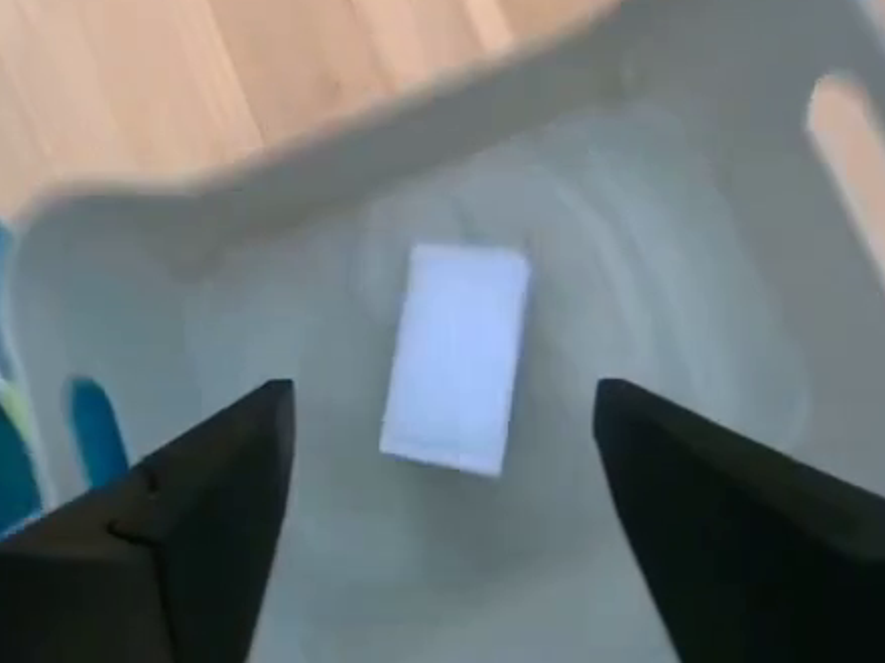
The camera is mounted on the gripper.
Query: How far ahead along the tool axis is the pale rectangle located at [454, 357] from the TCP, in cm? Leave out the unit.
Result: 9.1
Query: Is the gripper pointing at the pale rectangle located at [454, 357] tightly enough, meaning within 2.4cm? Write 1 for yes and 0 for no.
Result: 0
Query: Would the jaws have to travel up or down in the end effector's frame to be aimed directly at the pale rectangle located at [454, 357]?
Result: down
